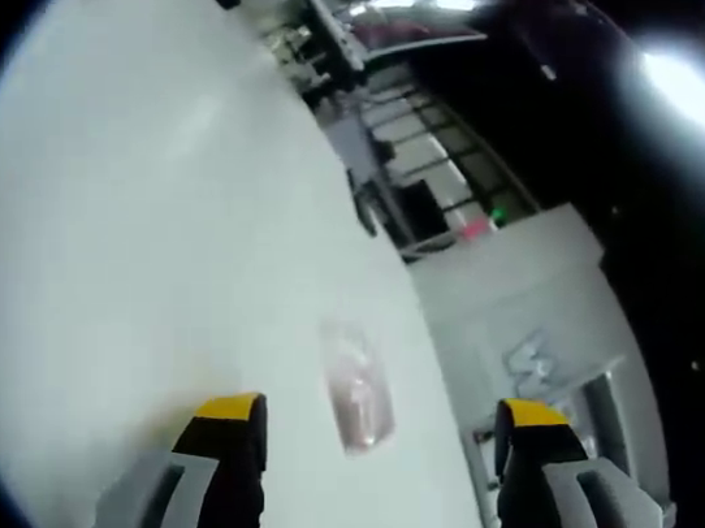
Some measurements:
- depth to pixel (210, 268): 141 millimeters
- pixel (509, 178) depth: 3295 millimeters
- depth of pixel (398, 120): 4664 millimeters
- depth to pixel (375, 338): 358 millimeters
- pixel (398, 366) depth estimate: 407 millimeters
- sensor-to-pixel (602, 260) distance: 2013 millimeters
